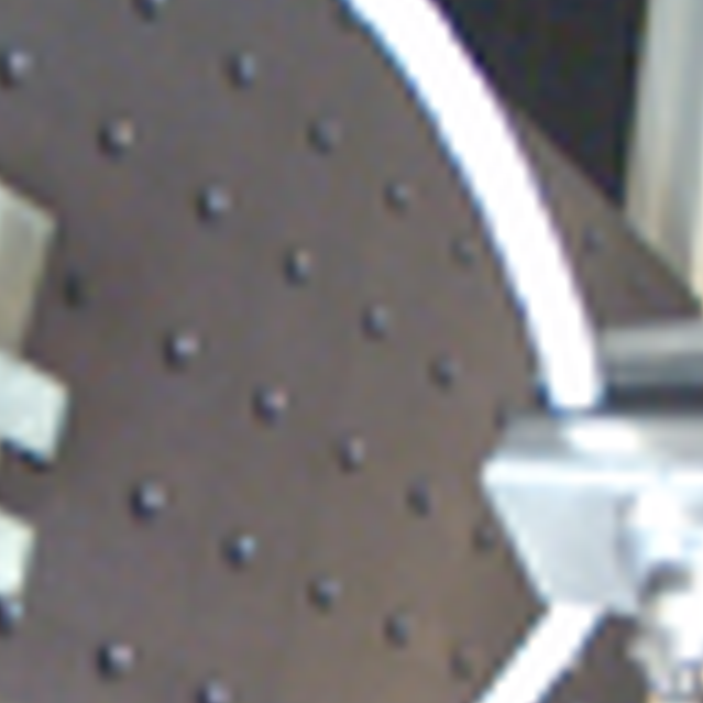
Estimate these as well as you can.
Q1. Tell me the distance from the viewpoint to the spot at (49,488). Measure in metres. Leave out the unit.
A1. 0.218

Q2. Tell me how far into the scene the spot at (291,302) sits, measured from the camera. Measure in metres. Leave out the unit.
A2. 0.260

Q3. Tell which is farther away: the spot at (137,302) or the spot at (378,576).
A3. spot at (378,576)

